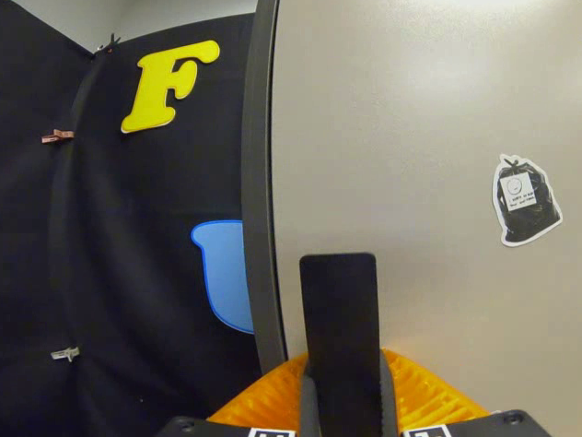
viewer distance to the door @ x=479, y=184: 13cm
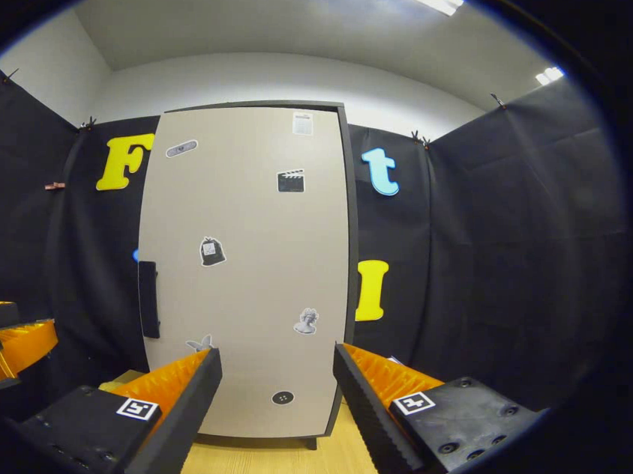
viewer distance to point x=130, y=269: 64cm
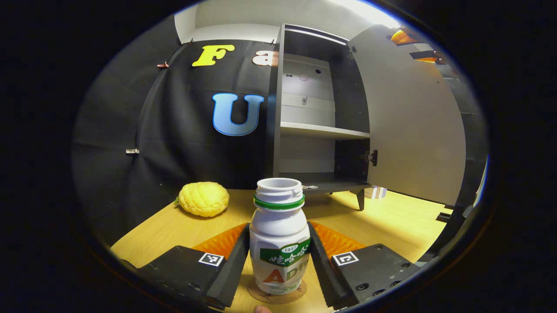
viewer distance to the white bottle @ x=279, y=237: 9cm
